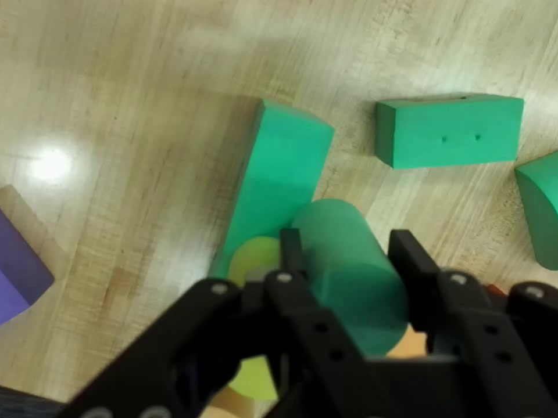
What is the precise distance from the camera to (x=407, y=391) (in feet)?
0.281

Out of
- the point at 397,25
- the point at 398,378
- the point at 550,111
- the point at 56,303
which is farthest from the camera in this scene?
the point at 56,303

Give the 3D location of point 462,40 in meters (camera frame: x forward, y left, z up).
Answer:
(0.274, -0.117, 0.107)

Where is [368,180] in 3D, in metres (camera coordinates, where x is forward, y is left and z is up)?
(0.300, -0.063, 0.020)

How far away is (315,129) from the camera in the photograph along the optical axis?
0.208 metres

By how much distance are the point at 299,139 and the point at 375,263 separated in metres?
0.092

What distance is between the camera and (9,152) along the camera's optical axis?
0.932 feet

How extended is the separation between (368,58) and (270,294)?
20.8cm

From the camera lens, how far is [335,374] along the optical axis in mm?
80

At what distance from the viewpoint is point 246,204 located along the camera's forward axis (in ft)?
0.715

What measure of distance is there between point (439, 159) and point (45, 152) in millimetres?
255

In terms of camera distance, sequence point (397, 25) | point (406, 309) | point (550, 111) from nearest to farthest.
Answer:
point (406, 309)
point (397, 25)
point (550, 111)

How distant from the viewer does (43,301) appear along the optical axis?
1.039ft

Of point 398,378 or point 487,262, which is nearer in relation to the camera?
point 398,378

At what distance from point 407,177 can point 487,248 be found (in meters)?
0.086

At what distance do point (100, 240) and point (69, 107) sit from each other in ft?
0.309

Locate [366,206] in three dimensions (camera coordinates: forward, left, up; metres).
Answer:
(0.306, -0.062, 0.002)

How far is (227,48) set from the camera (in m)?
0.270

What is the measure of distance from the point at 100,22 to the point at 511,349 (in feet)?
0.905

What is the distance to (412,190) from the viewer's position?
304mm

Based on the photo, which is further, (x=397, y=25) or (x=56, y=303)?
(x=56, y=303)

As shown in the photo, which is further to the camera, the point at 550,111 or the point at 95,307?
the point at 95,307

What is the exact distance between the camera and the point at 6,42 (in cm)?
26.3
